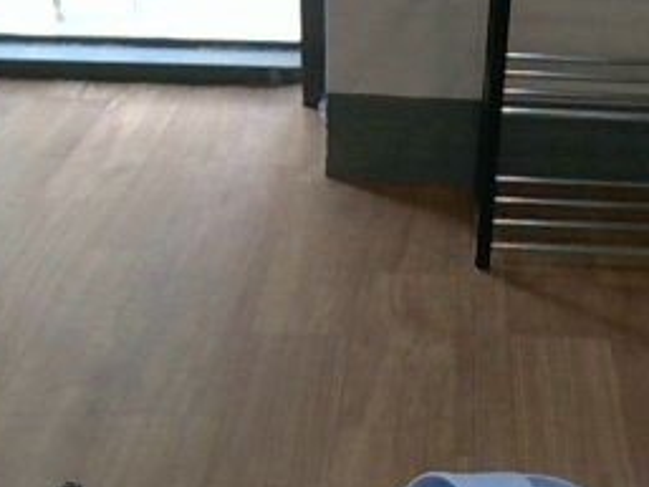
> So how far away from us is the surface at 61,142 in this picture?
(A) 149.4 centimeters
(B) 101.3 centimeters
(A) 149.4 centimeters
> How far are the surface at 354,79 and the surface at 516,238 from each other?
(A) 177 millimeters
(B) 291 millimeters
(B) 291 millimeters
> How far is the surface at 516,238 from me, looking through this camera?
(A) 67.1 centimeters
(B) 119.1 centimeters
(B) 119.1 centimeters
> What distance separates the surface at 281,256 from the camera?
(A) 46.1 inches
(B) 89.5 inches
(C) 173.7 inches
(A) 46.1 inches
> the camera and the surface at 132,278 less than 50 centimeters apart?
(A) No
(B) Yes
(A) No
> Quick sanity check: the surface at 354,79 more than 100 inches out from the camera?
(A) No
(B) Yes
(A) No
